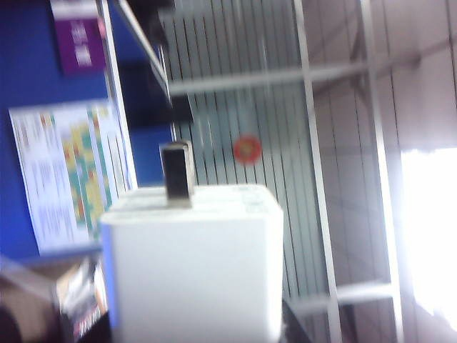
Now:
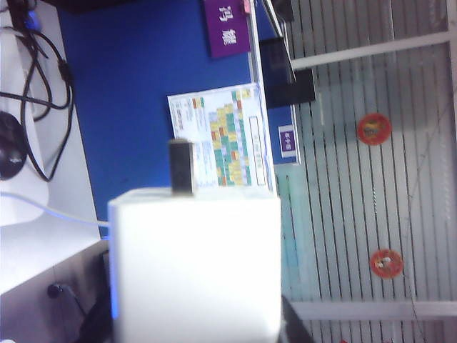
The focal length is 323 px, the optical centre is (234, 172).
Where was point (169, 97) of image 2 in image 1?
[11, 113]
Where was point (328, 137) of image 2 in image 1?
[208, 157]
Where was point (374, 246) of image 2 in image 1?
hidden
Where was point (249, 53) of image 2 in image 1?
[105, 70]
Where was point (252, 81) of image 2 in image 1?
[109, 99]
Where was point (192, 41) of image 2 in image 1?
[39, 54]
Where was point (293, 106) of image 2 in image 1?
[172, 128]
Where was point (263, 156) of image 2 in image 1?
[124, 175]
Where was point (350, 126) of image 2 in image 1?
[227, 147]
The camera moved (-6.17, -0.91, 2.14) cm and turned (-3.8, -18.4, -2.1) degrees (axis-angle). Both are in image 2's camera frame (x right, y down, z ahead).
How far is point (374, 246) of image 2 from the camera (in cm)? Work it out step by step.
Same point in image 1: hidden, so can't triangulate
Depth by eye ~ 158.1 cm
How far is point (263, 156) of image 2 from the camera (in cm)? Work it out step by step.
Same point in image 1: (124, 175)
Lens distortion: small
Without the rotation = (124, 175) rotated by (3.8, 18.4, 2.1) degrees = (232, 152)
Parallax in x = 232 - 263 = -31 px
Pixels from centre = 232 - 234 = -2 px
Depth = (focal length * move right - pixels from centre * move ahead) / parallax = (323 * (-6.17) - (-2) * 2.14) / (-31) = (-1992.91 - (-4.28)) / (-31) = -1988.63 / (-31) = 64.1 cm
